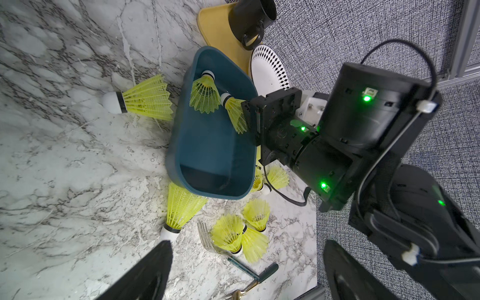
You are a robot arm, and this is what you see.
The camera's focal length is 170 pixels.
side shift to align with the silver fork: 7 cm left.
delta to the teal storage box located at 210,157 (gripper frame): 7 cm left, then 7 cm down, then 24 cm forward.
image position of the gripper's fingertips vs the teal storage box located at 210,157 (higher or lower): Lower.
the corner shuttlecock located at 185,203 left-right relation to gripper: Left.
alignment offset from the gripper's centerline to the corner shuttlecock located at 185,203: 8 cm left, then 8 cm down.
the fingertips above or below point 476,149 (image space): Below.
